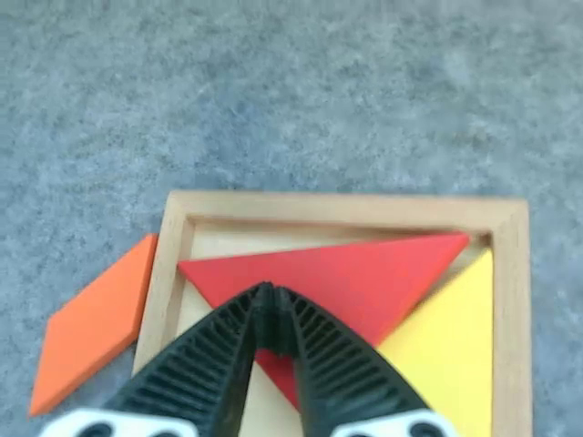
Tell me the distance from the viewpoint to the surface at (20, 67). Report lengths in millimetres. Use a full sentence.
Seen from the camera, the surface at (20, 67) lies at a depth of 210 mm.
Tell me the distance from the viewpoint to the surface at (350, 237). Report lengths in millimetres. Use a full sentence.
Seen from the camera, the surface at (350, 237) lies at a depth of 161 mm.
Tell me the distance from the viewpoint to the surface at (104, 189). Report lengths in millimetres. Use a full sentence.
Seen from the camera, the surface at (104, 189) lies at a depth of 185 mm.
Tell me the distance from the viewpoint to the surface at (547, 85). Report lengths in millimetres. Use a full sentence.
Seen from the camera, the surface at (547, 85) lies at a depth of 151 mm.
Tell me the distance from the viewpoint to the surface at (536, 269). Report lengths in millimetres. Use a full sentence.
Seen from the camera, the surface at (536, 269) lies at a depth of 139 mm.
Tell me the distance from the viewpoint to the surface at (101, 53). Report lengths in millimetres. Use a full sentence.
Seen from the camera, the surface at (101, 53) lies at a depth of 201 mm.
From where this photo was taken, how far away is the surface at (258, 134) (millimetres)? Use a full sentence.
The camera is separated from the surface at (258, 134) by 174 mm.
